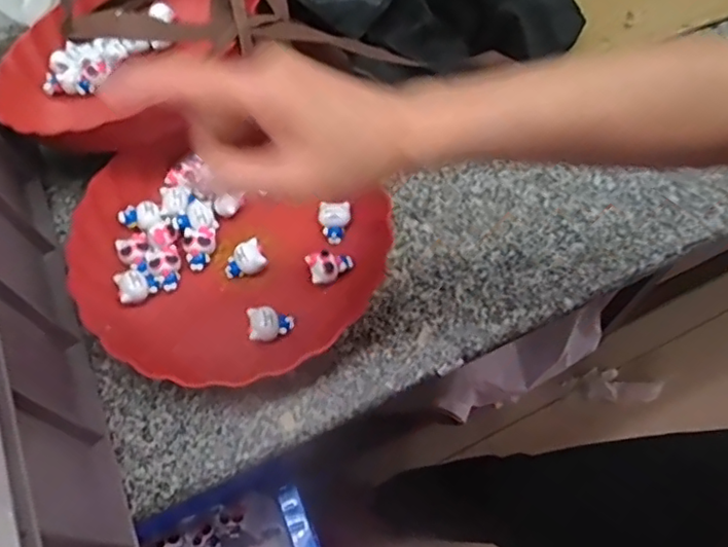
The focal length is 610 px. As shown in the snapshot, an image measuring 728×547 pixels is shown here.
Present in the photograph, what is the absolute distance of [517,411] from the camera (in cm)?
115.3

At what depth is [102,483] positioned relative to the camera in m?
0.422

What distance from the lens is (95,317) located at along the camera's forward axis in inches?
17.64

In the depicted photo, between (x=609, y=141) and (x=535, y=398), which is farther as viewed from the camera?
(x=535, y=398)

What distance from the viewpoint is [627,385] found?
1.196m

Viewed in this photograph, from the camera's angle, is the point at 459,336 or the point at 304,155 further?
the point at 459,336

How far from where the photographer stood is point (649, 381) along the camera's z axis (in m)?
1.198

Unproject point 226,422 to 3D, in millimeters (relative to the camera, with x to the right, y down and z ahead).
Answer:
(-102, 111, 451)

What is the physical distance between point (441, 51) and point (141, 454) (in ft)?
1.392

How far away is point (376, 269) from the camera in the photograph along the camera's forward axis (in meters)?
0.495

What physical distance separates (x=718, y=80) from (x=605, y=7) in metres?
0.380

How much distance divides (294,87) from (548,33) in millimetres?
374

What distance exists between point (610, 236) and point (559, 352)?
557 mm

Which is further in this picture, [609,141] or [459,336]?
[459,336]

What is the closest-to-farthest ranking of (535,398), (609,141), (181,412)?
(609,141)
(181,412)
(535,398)

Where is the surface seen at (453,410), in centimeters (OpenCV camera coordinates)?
(13.7, 20.9, 92.3)

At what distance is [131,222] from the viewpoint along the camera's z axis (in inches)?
20.01

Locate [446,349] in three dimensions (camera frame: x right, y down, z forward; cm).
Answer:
(6.4, 5.9, 47.0)

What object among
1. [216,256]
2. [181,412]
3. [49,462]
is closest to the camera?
[49,462]

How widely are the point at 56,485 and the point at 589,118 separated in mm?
398

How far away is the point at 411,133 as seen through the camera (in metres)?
0.293

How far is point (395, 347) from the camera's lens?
471mm

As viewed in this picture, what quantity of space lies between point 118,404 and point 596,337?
0.830 metres
